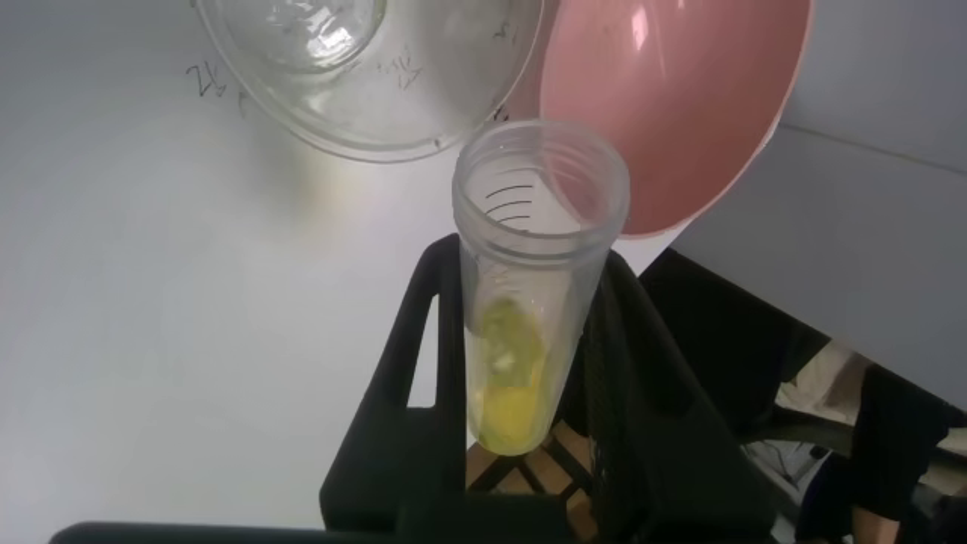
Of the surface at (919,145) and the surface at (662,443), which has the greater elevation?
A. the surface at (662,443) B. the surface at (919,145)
A.
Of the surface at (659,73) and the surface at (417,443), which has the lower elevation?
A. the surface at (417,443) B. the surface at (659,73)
B.
